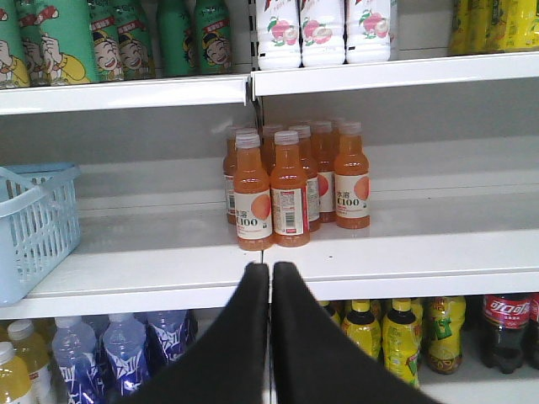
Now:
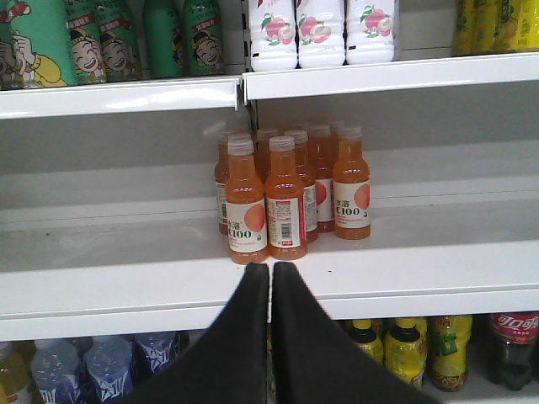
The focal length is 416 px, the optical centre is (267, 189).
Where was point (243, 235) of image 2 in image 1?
[250, 223]
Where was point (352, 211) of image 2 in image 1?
[352, 202]
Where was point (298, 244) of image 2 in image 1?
[301, 232]
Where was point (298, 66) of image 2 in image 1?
[302, 65]
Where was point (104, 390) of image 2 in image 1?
[119, 367]
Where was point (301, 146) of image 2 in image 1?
[305, 140]
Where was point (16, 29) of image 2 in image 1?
[45, 31]
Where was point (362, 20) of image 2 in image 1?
[361, 23]
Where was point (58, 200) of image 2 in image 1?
[75, 192]
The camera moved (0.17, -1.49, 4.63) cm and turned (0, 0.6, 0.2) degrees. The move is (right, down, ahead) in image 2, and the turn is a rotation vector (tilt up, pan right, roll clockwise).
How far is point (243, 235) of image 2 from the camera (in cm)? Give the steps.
Same point in image 1: (250, 223)
Lens distortion: small
Corrected for the turn = (250, 223) rotated by (0, -0.6, -0.2) degrees = (246, 223)
Parallax in y = 223 − 235 = -12 px
Pixels from centre = 223 − 189 = 34 px
Depth = (focal length × move down − pixels from centre × move ahead) ÷ parallax = (416 × (-1.49) − 34 × 4.63) ÷ (-12) = (-619.84 − 157.42) ÷ (-12) = -777.26 ÷ (-12) = 64.8 cm
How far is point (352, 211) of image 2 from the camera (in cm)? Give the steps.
Same point in image 1: (352, 202)
Lens distortion: small
Corrected for the turn = (352, 202) rotated by (0, -0.6, -0.2) degrees = (348, 202)
Parallax in y = 202 − 211 = -9 px, too small to triangulate
Estimated depth ≈ 71.8 cm
